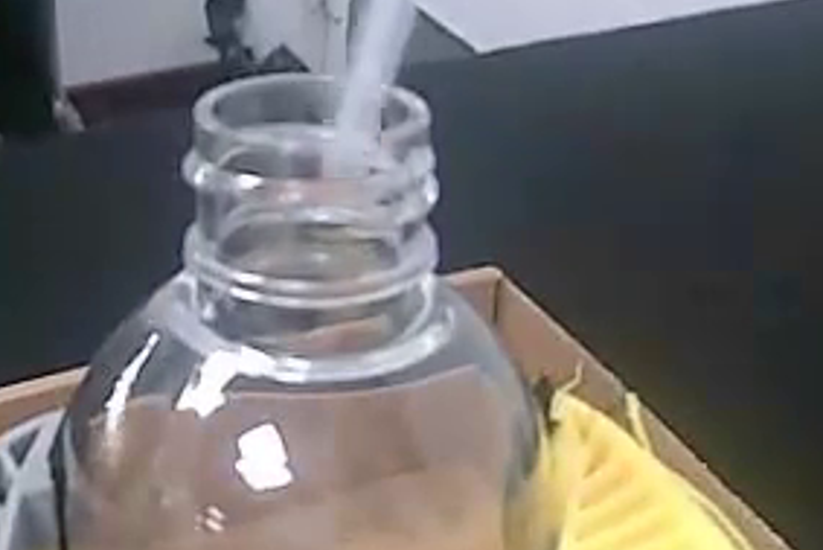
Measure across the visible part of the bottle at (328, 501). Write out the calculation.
Physical span: about 3.8 cm
Edge pixels: (66, 519), (519, 489)
Span in the image = sqrt((519 - 66)^2 + (519 - 489)^2) = 454 px
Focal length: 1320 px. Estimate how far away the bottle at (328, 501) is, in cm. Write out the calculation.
Distance from the camera = focal length * physical span / span in the image = 1320 * 3.8 / 454 = 11.0 cm
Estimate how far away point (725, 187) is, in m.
0.528
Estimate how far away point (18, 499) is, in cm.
11.1
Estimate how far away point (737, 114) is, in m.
0.581
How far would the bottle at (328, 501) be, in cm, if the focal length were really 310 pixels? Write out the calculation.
Distance from the camera = focal length * physical span / span in the image = 310 * 3.8 / 454 = 2.6 cm
